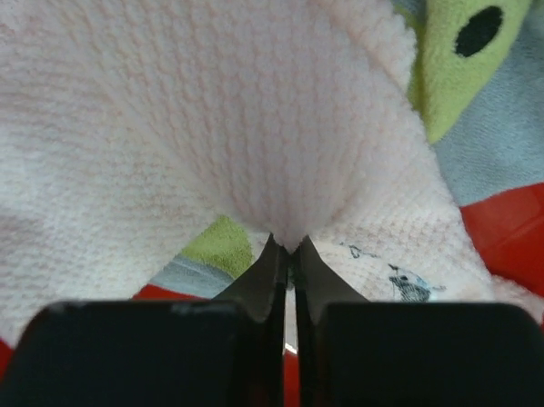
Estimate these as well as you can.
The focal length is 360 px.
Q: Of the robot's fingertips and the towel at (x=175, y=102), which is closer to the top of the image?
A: the towel at (x=175, y=102)
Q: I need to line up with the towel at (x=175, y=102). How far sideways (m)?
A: 0.04 meters to the left
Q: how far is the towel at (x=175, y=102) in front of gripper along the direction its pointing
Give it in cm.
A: 2 centimeters
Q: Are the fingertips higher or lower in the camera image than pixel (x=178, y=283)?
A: higher
